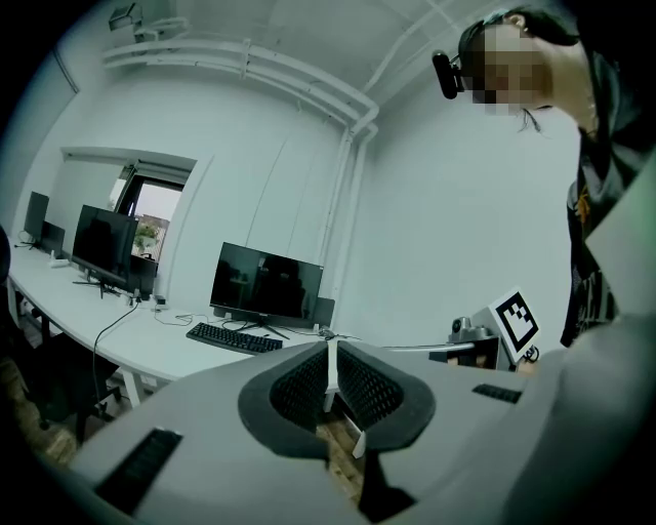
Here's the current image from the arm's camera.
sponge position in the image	not found
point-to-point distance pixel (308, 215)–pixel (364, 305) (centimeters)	85
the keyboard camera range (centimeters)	62
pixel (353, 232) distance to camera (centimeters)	133
